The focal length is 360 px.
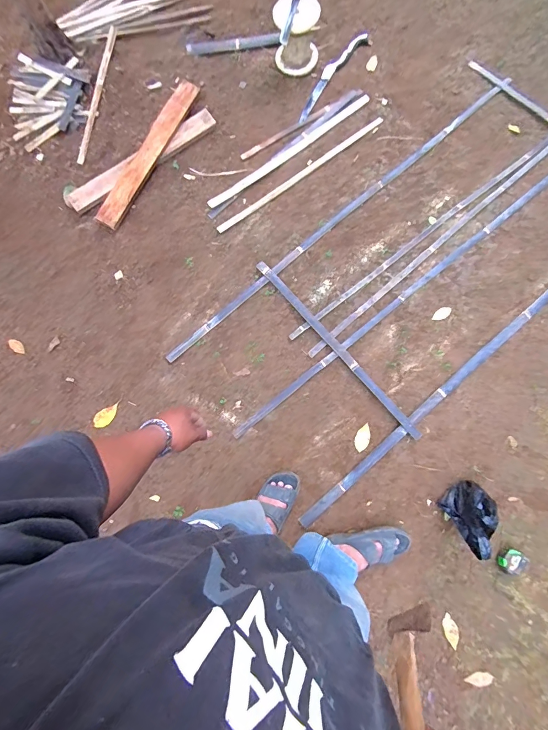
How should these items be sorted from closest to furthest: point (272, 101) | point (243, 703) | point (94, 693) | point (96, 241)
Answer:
1. point (94, 693)
2. point (243, 703)
3. point (96, 241)
4. point (272, 101)

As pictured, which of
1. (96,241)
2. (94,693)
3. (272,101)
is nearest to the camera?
(94,693)

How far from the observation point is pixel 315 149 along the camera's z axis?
5.238ft

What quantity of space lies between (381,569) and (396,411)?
526 mm

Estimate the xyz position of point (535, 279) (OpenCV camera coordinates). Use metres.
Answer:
(1.039, -0.341, 1.422)

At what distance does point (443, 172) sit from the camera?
1.57 m

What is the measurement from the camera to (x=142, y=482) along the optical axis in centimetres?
128.5

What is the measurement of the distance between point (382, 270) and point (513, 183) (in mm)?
713

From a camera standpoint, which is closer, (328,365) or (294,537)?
(294,537)

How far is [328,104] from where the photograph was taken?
5.386 feet

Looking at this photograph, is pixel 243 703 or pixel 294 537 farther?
pixel 294 537

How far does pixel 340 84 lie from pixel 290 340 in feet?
4.21

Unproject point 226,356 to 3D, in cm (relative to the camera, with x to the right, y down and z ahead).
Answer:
(-18.5, -3.1, 138.4)

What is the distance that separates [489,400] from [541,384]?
207 millimetres

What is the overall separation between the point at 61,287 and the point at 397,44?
1967 millimetres

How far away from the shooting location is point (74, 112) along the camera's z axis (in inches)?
60.47

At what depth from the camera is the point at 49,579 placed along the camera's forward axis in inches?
6.87

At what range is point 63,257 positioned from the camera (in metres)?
1.51

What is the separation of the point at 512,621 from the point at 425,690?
34.9 centimetres

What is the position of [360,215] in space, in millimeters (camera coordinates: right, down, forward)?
(366, -636, 1517)

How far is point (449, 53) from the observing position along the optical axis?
1.73m

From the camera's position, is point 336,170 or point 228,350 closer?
point 228,350

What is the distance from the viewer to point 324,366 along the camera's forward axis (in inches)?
53.53
